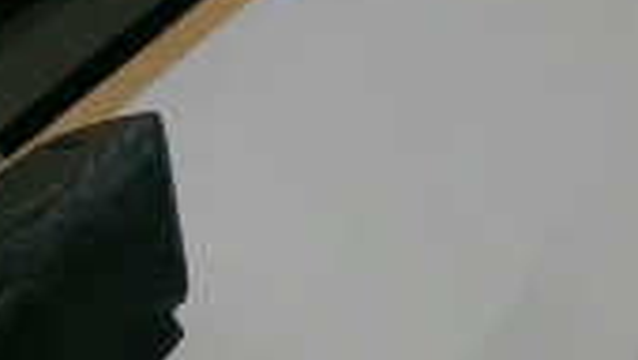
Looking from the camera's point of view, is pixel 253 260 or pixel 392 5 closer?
pixel 253 260

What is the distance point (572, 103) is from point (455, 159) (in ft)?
0.151

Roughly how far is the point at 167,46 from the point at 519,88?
299 millimetres

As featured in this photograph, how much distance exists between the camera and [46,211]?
8.1 cm

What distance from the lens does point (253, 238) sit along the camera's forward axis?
312 millimetres

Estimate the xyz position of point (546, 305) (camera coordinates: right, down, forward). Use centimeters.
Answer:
(6.3, 3.5, 22.0)

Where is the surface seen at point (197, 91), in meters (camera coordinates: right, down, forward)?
(-0.057, -0.044, 0.427)

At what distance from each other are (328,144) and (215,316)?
85mm

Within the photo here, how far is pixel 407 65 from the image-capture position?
1.150 feet

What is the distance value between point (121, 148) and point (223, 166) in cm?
26.9

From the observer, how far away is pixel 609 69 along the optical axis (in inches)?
11.10

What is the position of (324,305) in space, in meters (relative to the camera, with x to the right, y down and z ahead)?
(0.003, 0.040, 0.266)

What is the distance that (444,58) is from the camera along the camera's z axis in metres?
0.341

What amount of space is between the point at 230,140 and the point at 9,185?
0.290 meters

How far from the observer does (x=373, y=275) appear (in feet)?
0.869

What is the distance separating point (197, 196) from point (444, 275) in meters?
0.137

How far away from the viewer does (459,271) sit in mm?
246

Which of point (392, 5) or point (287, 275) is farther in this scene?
point (392, 5)

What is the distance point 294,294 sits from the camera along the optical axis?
10.90 inches

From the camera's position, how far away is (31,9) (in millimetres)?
1778
